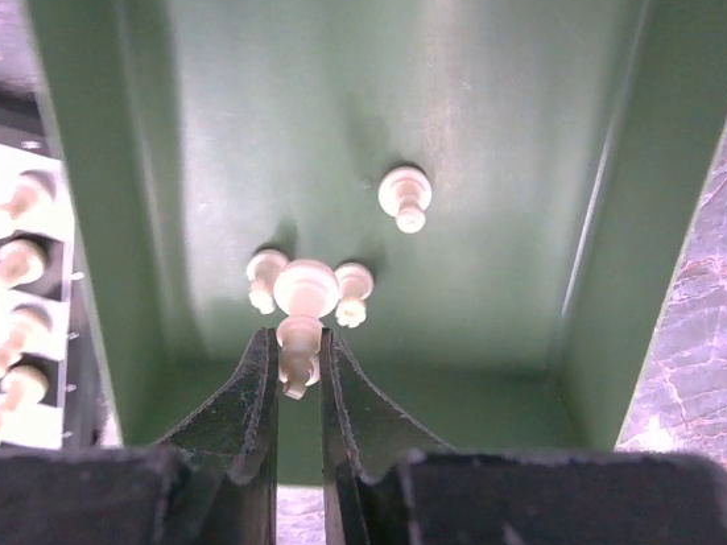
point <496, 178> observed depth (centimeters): 22
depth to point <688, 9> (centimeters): 17
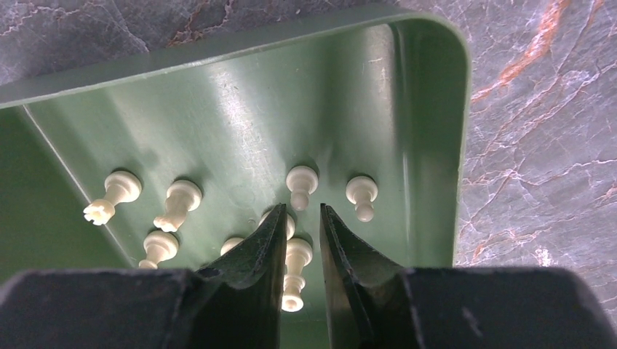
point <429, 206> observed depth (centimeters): 13
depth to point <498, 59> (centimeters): 13
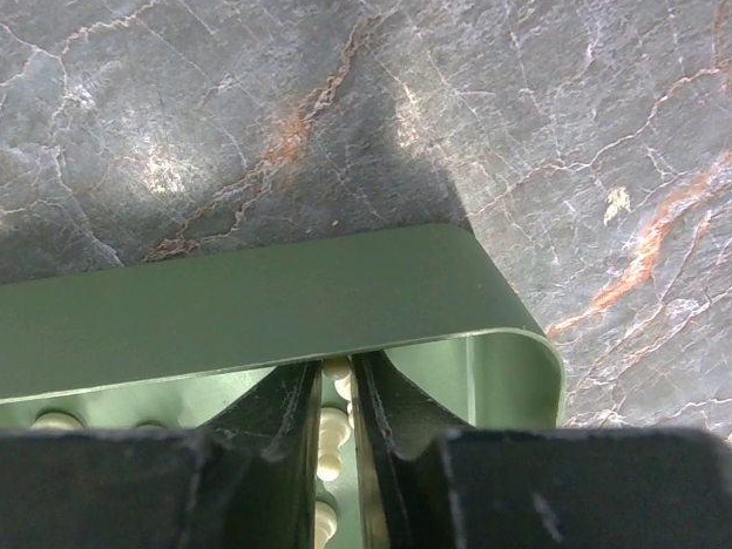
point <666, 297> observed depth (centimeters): 17
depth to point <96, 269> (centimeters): 15
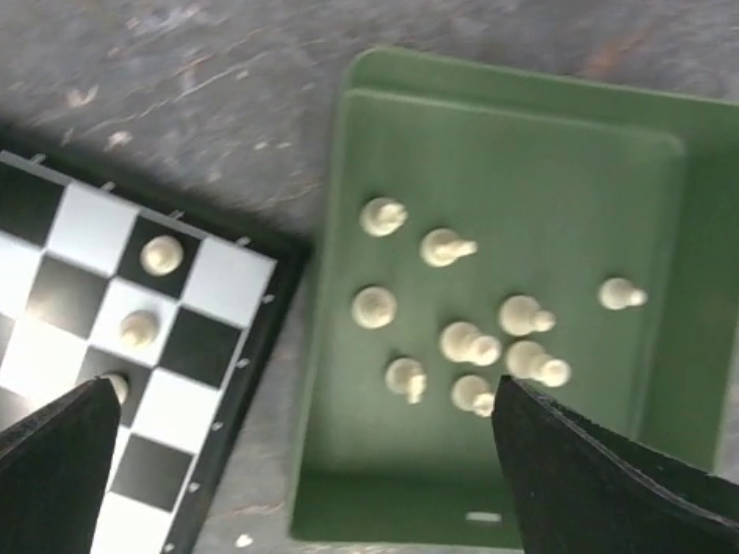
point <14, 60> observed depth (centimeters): 29
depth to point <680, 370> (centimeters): 33
